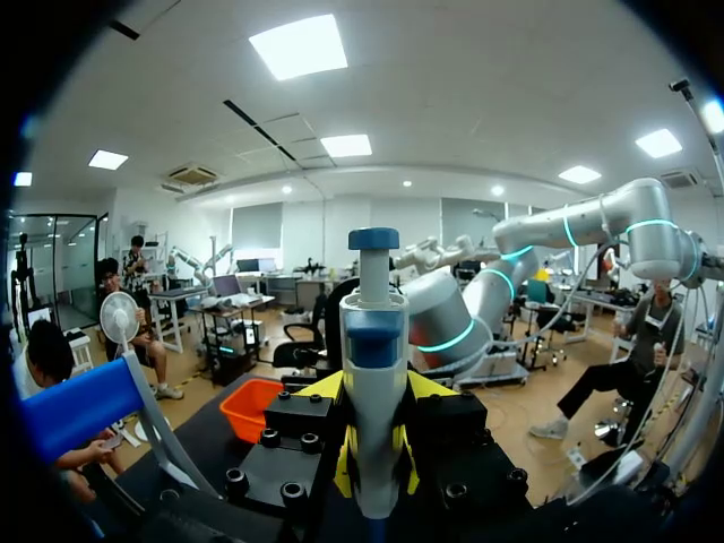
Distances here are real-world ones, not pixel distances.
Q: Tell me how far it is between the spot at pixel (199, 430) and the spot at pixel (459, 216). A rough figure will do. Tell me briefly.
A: About 5.5 metres, straight-line.
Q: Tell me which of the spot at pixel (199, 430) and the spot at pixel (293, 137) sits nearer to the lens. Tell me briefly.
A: The spot at pixel (199, 430), by the look of it.
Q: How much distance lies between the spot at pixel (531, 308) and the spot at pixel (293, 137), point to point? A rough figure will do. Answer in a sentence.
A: The distance is about 3.2 metres.
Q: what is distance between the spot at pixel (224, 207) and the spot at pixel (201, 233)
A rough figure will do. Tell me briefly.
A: 0.9 metres or so.
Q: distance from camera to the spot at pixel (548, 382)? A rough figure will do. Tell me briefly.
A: About 1.7 metres.
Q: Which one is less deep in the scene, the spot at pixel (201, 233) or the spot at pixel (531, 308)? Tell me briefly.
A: Going with the spot at pixel (531, 308).
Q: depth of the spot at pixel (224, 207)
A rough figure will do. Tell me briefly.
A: Somewhere near 5.0 metres.
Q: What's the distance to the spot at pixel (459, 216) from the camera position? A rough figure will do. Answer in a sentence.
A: It's roughly 5.0 metres from the lens.
